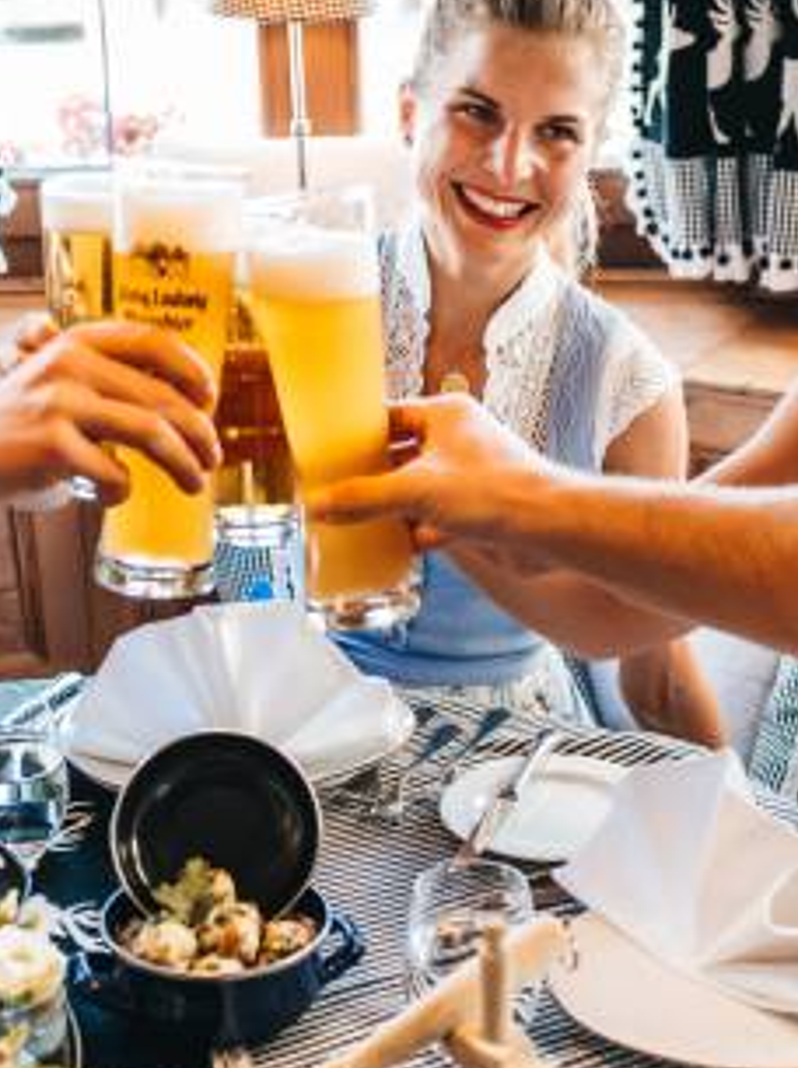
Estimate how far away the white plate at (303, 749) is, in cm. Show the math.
Edge pixels: (66, 758), (411, 733)
True size ≈ 30.7 cm
Size in pixels = √((411 − 66)² + (758 − 733)²) = 346 px
Focal length ≈ 1770 px
Distance from the camera = focal length × true size ÷ size in pixels = 1770 × 30.7 ÷ 346 = 157.0 cm
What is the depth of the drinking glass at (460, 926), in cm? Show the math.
Edge pixels: (521, 871), (521, 1011)
True size ≈ 10.0 cm
Size in pixels = 1011 − 871 = 140 px
Distance from the camera = focal length × true size ÷ size in pixels = 1770 × 10.0 ÷ 140 = 126.4 cm
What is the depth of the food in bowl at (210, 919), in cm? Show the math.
Edge pixels: (164, 883), (301, 954)
True size ≈ 10.9 cm
Size in pixels = √((301 − 164)² + (954 − 883)²) = 154 px
Distance from the camera = focal length × true size ÷ size in pixels = 1770 × 10.9 ÷ 154 = 125.3 cm
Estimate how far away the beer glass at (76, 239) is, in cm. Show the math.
Edge pixels: (75, 171), (81, 323)
True size ≈ 11.1 cm
Size in pixels = √((81 − 75)² + (323 − 171)²) = 152 px
Distance from the camera = focal length × true size ÷ size in pixels = 1770 × 11.1 ÷ 152 = 129.3 cm
